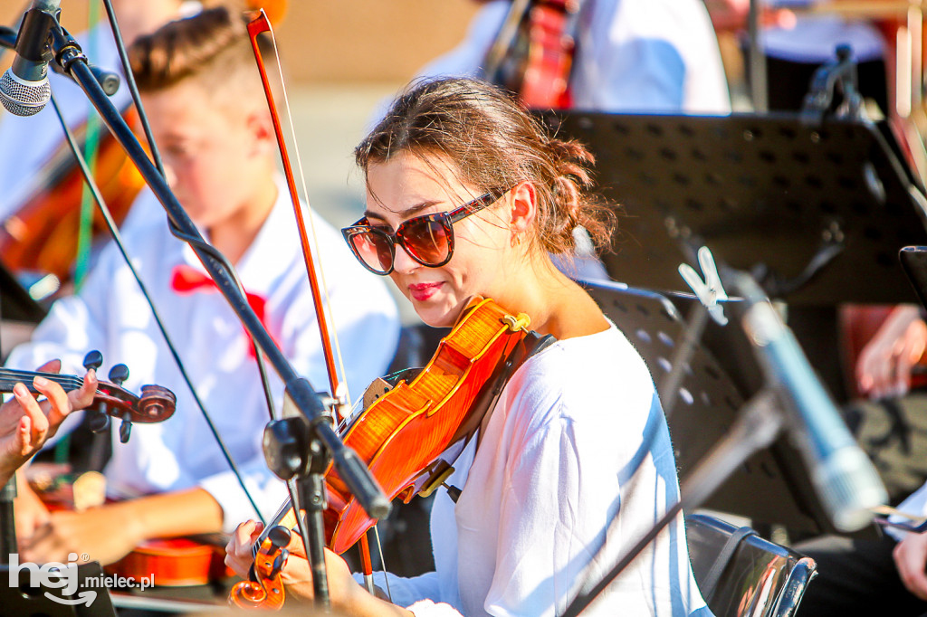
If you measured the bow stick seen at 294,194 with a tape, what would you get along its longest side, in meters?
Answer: 0.62
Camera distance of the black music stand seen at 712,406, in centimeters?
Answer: 148
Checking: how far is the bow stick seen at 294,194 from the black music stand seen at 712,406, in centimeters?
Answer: 52
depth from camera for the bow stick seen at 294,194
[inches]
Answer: 54
